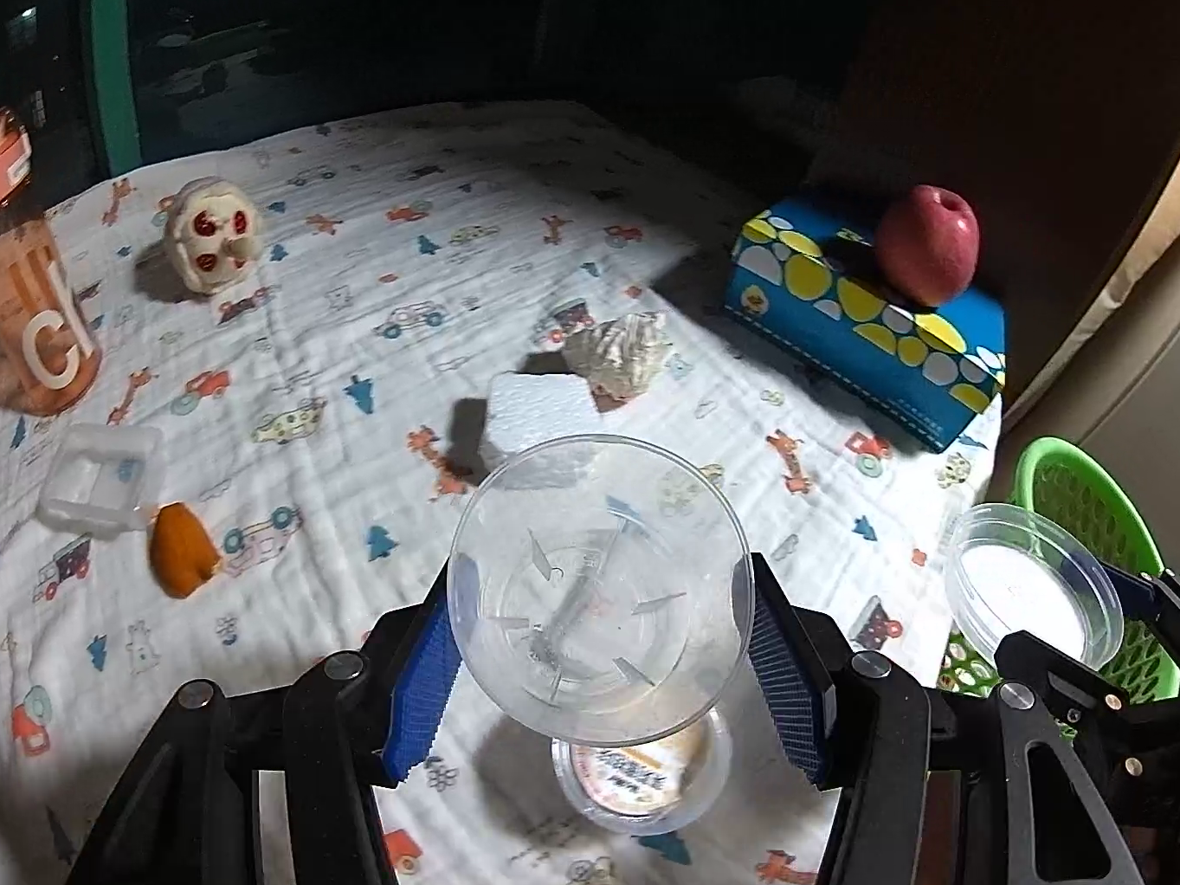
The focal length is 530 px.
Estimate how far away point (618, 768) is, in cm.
17.1
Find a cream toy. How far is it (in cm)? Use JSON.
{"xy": [210, 234], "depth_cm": 28.6}
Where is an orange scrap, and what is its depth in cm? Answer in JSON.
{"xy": [182, 550], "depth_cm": 19.4}
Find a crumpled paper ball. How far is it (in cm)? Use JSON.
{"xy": [617, 351], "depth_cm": 30.3}
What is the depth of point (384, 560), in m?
0.24
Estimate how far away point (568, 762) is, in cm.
16.6
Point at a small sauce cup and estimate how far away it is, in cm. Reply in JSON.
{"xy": [641, 779], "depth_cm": 17.4}
